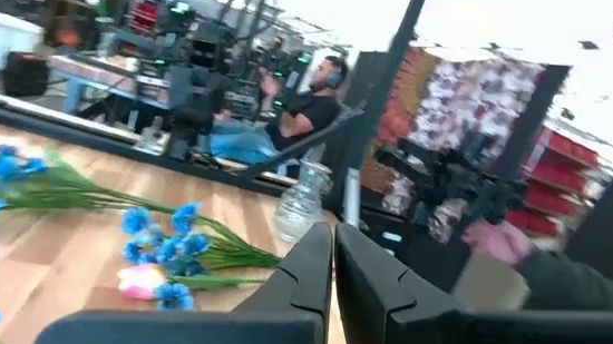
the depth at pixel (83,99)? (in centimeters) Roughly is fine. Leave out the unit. 163
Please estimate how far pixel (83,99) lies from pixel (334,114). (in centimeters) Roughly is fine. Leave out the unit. 123
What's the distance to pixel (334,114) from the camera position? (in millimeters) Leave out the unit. 1995
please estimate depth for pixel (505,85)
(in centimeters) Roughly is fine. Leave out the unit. 240
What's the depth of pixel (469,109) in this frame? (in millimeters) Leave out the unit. 2639
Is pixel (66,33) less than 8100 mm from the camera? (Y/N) Y
